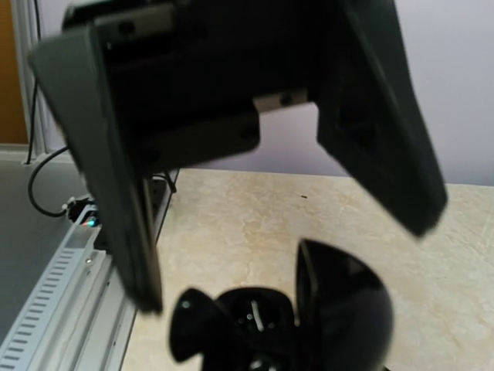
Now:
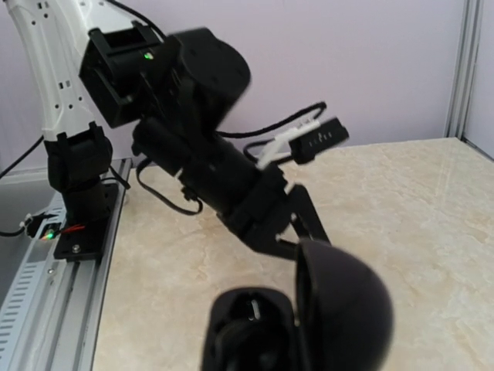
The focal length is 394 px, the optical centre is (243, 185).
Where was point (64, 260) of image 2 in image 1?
[103, 252]
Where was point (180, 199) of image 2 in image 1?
[228, 207]
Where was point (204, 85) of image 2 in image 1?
moved
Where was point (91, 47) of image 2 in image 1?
moved
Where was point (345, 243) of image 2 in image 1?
[393, 281]
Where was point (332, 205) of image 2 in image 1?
[382, 239]
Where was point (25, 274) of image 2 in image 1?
[61, 259]
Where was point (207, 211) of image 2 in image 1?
[255, 225]
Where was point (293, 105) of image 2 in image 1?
hidden
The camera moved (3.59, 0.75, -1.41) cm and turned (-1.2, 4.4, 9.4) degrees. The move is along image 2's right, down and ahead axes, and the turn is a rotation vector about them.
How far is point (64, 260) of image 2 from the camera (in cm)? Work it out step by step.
Same point in image 1: (103, 252)
Lens distortion: too large to triangulate
Estimated depth ~ 50.0 cm
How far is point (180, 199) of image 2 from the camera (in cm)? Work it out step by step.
Same point in image 1: (228, 207)
Lens distortion: small
Corrected for the turn = (228, 207) rotated by (1.2, -4.4, -9.4) degrees = (201, 204)
Parallax in x = 201 - 180 = 21 px
Pixels from centre = 201 - 243 = -42 px
Depth = (focal length * move right - pixels from centre * move ahead) / parallax = (394 * 3.59 - (-42) * (-1.41)) / 21 = (1414.46 - 59.22) / 21 = 1355.24 / 21 = 64.5 cm
